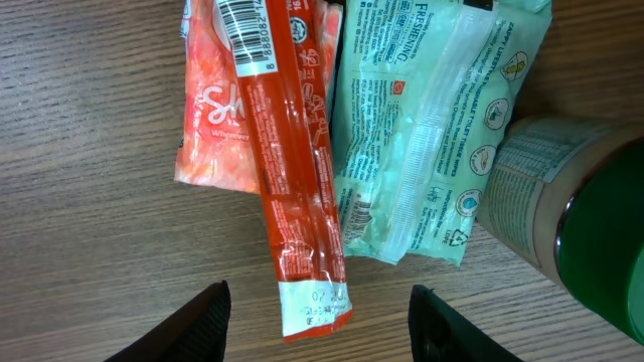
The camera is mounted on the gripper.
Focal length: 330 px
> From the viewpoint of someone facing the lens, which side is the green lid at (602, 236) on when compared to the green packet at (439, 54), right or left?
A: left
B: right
A: left
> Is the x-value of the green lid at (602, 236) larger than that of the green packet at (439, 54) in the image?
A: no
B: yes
B: yes
